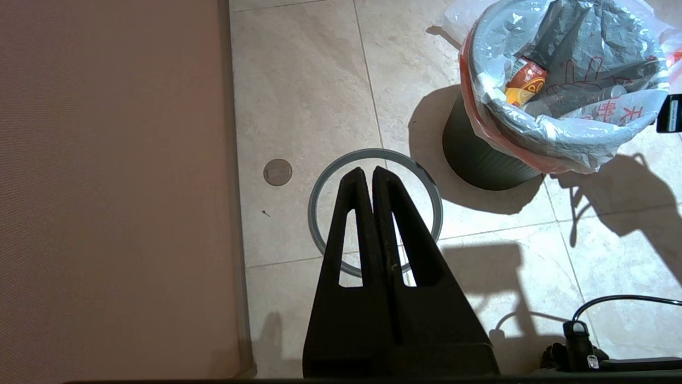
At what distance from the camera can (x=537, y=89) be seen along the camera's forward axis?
1.981 feet

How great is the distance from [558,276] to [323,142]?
20.28 inches

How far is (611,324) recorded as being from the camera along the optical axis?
0.63m

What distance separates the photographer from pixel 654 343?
61.7cm

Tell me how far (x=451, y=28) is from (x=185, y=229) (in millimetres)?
715

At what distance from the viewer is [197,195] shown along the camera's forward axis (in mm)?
500

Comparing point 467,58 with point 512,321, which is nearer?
point 467,58

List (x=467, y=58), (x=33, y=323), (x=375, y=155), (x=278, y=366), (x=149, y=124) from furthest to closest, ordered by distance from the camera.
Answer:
(x=375, y=155), (x=278, y=366), (x=467, y=58), (x=149, y=124), (x=33, y=323)

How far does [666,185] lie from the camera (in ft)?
2.29

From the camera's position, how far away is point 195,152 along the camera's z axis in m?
0.52

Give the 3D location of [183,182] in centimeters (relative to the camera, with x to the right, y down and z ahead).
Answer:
(-21.0, -1.3, 46.6)

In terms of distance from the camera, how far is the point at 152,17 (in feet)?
1.45

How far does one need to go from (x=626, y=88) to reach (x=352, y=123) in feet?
1.49

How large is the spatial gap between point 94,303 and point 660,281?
86.4cm

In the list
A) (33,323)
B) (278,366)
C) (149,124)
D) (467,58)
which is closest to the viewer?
(33,323)

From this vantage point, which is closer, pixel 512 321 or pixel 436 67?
pixel 512 321

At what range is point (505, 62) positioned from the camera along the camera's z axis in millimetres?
507

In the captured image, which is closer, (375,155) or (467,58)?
(467,58)

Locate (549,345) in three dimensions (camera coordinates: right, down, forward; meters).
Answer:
(0.363, 0.269, 0.619)

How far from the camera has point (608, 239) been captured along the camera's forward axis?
2.200 feet

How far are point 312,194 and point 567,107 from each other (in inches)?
18.20

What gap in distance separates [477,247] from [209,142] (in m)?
0.52

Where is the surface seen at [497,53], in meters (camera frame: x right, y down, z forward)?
(0.217, -0.193, 0.499)
